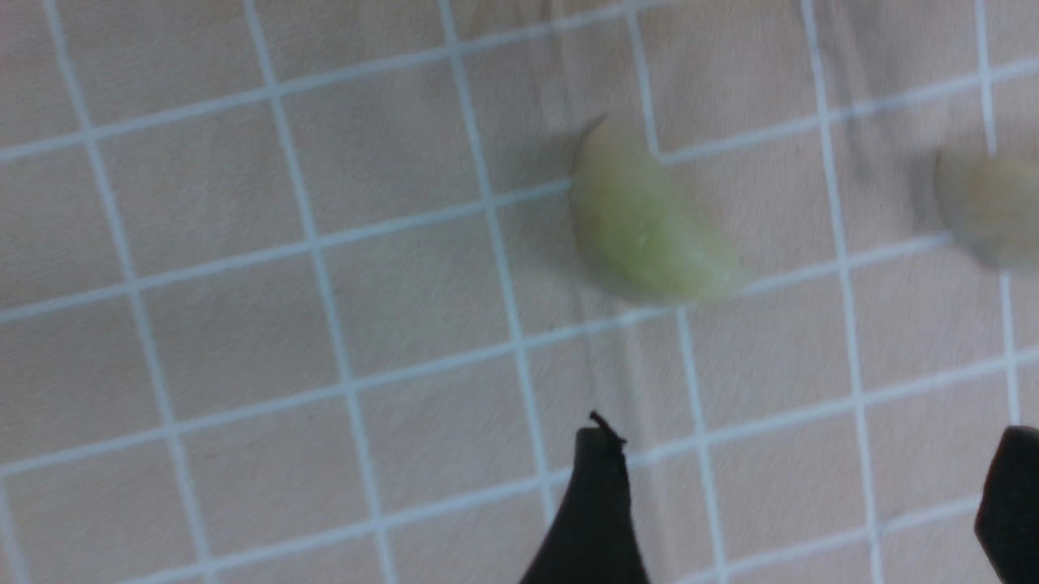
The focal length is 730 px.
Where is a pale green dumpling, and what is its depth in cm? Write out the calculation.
Position in the image: (658, 254)
Endpoints: (576, 160), (699, 300)
Span in the image = √((699 − 576)² + (300 − 160)²) = 186 px
True span ≈ 5.5 cm
Depth = focal length × true span ÷ span in the image = 730 × 5.5 ÷ 186 = 21.6 cm
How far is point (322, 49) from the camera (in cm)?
19.0
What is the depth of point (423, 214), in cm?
19.9
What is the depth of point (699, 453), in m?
0.22
